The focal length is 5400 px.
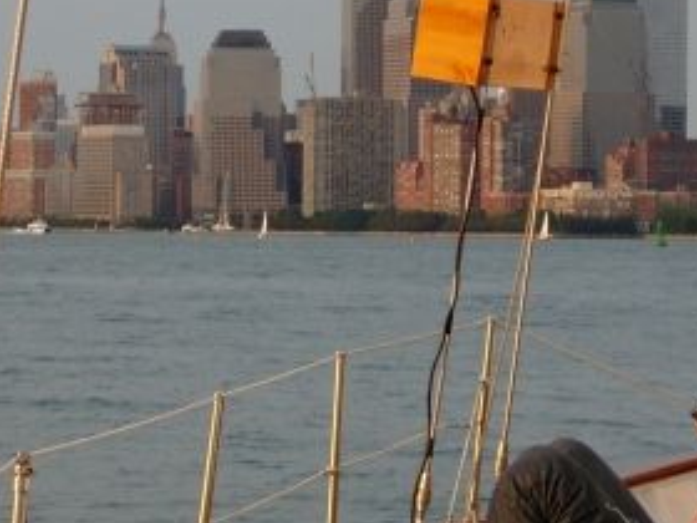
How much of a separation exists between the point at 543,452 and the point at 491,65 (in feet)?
13.1

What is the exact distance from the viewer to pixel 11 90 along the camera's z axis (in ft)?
28.5

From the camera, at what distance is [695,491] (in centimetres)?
1530

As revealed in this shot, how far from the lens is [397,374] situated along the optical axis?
7604cm

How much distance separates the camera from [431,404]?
37.9ft

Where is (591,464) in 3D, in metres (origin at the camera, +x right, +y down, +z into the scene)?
(0.33, 0.28, 7.43)

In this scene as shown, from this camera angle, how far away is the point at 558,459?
24.2ft

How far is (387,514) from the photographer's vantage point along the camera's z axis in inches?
1661

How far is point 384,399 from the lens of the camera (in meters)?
65.7

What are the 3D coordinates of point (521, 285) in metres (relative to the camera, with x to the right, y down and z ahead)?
(0.40, 0.05, 12.44)

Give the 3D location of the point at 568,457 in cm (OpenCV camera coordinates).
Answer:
(30, 27, 738)

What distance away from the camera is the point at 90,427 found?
5746 centimetres

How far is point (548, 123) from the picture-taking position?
12692 mm
